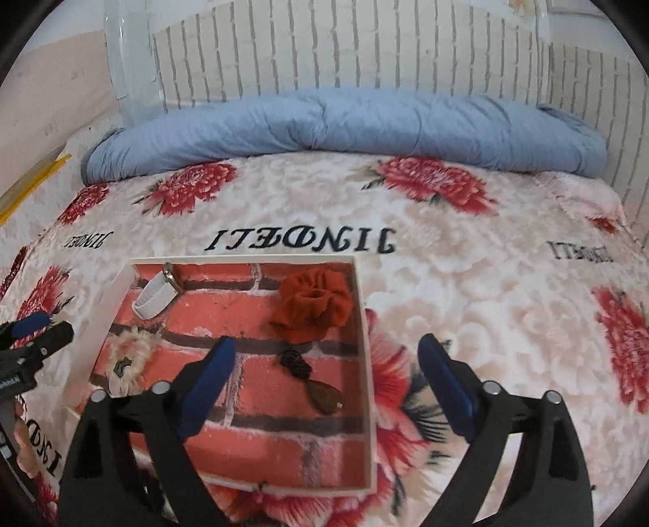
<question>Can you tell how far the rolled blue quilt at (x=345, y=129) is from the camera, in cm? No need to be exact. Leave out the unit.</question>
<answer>55</answer>
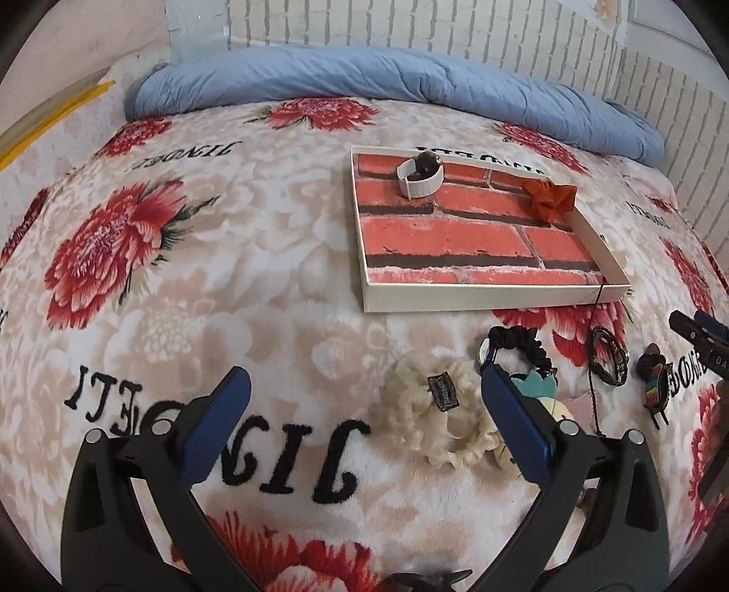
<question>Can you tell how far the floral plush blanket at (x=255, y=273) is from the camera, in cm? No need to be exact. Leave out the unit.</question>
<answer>23</answer>
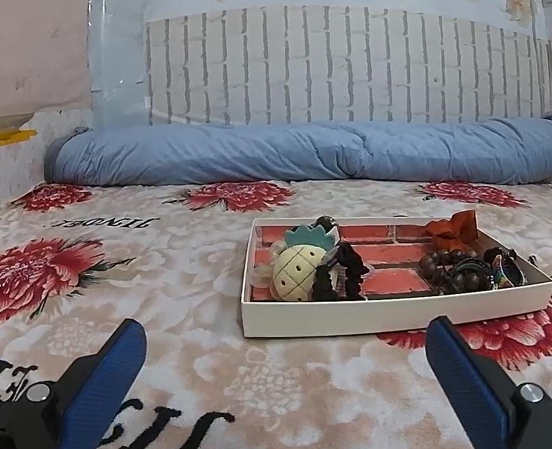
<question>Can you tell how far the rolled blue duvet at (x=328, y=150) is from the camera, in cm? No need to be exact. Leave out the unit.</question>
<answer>89</answer>
